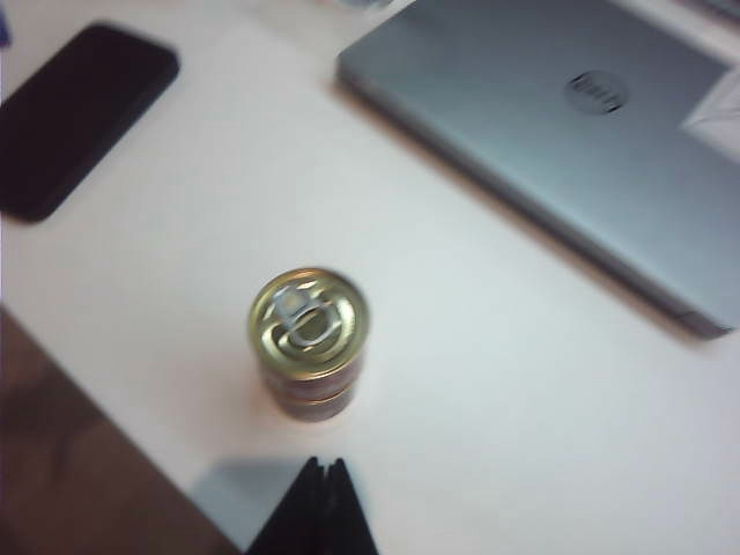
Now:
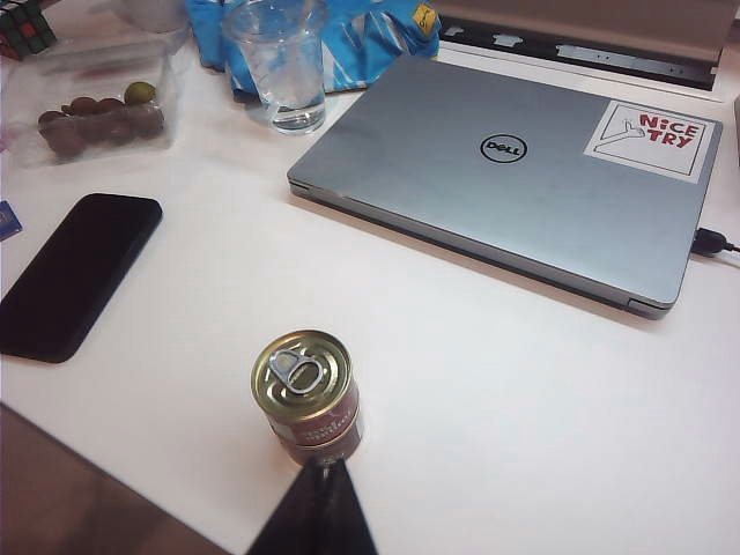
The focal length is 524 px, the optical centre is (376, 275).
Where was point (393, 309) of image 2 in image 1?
[422, 254]
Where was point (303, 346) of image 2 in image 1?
[318, 287]
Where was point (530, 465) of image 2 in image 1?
[530, 469]
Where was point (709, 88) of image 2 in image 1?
out of view
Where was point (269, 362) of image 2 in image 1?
[274, 297]
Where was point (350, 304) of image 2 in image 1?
[375, 236]
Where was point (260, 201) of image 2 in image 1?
[297, 83]
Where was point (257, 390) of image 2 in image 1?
[253, 327]
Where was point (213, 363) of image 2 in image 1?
[207, 265]
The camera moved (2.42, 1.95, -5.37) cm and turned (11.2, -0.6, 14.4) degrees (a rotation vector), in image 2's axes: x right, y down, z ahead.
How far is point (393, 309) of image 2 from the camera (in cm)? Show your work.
Same point in image 1: (422, 254)
Lens distortion: small
Corrected for the turn = (422, 254) rotated by (-11.2, 0.6, -14.4) degrees = (434, 344)
Disparity in x = 434 − 393 = 41 px
Pixels from centre = 434 − 376 = 58 px
Depth = (focal length × move right − pixels from centre × move ahead) / disparity = (524 × 2.42 − 58 × (-5.37)) / 41 = (1268.08 − (-311.46)) / 41 = 1579.54 / 41 = 38.5 cm
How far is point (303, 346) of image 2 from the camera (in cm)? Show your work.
Same point in image 1: (318, 287)
Lens distortion: small
Corrected for the turn = (318, 287) rotated by (-11.2, 0.6, -14.4) degrees = (340, 404)
Disparity in y = 404 − 346 = 58 px
Pixels from centre = 404 − 275 = 129 px
Depth = (focal length × move down − pixels from centre × move ahead) / disparity = (524 × 1.95 − 129 × (-5.37)) / 58 = (1021.8 − (-692.73)) / 58 = 1714.53 / 58 = 29.6 cm
